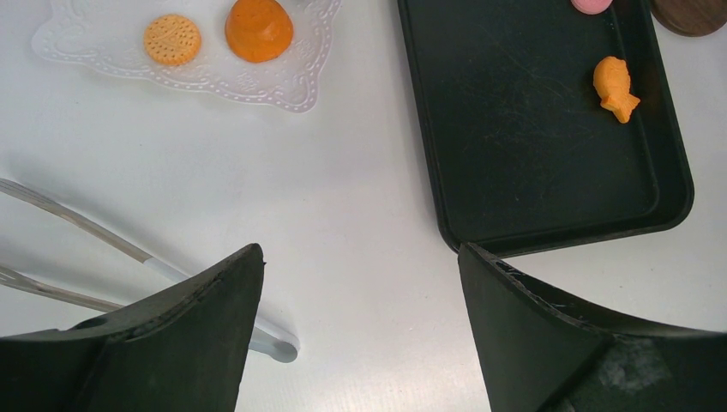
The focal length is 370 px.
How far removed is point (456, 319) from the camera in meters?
0.33

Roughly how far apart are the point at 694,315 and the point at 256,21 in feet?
1.59

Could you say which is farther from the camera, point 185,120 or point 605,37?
point 605,37

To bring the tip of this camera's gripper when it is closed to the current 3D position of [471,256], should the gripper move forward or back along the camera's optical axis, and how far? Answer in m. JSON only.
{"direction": "back", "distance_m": 0.018}

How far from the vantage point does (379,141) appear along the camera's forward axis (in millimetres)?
344

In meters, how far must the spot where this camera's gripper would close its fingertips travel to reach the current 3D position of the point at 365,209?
0.19

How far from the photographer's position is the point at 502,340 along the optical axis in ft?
0.34

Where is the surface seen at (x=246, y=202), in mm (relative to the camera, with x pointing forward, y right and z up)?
(330, -107, 5)

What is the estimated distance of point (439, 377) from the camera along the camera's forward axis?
323 mm

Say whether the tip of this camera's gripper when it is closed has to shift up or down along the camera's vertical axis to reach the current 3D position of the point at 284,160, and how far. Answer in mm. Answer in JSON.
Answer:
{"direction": "up", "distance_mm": 60}

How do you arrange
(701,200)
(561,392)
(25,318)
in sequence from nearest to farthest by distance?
(561,392) → (25,318) → (701,200)

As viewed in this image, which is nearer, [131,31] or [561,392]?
[561,392]

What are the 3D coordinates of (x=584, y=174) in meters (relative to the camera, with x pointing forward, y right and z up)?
(0.353, 0.211, 0.032)

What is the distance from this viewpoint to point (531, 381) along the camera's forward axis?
86 millimetres

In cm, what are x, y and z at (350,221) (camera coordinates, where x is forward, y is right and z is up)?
(33.4, -1.4, -1.3)

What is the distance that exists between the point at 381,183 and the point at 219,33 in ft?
0.67

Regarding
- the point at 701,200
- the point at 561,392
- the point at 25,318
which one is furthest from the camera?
the point at 701,200

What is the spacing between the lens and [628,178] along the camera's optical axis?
35.6 centimetres

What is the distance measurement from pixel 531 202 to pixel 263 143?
255 millimetres

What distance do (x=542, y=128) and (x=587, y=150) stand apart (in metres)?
0.05

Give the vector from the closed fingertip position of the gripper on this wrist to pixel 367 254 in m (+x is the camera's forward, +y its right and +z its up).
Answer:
(0.182, 0.003, -0.024)

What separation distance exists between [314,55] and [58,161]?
24.6 centimetres

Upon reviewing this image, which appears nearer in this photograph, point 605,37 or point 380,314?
point 380,314

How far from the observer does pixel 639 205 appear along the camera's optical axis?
1.160 ft

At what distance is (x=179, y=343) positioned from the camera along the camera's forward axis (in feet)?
0.27

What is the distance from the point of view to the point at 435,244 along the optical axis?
33.7 centimetres

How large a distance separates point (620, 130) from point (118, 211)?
0.48 meters
